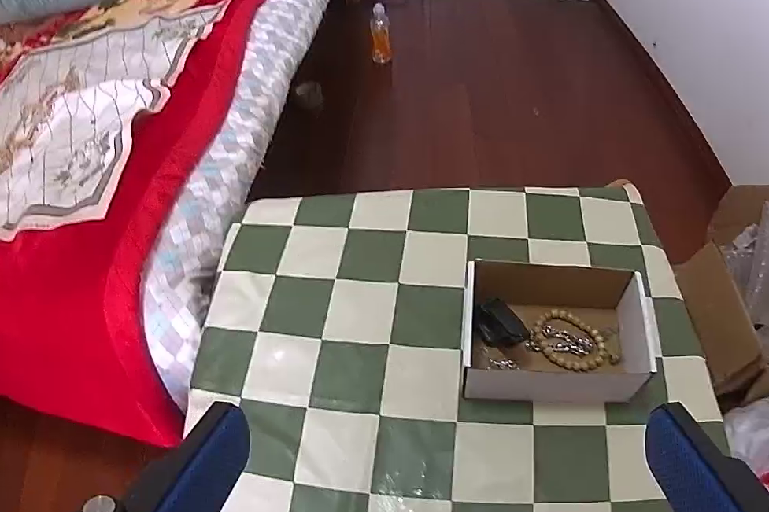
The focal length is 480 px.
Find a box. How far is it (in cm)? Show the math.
Location: (600, 296)
Edge pixels: (556, 402), (565, 266)
Size in the image = √((565 − 556)² + (402 − 266)²) = 136 px
Actual size ≈ 13.9 cm
Depth = focal length × actual size ÷ size in the image = 480 × 13.9 ÷ 136 = 49.1 cm
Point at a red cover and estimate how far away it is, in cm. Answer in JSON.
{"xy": [40, 322], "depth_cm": 47.4}
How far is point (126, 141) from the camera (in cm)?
61.2
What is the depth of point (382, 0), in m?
2.085
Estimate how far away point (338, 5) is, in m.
2.047
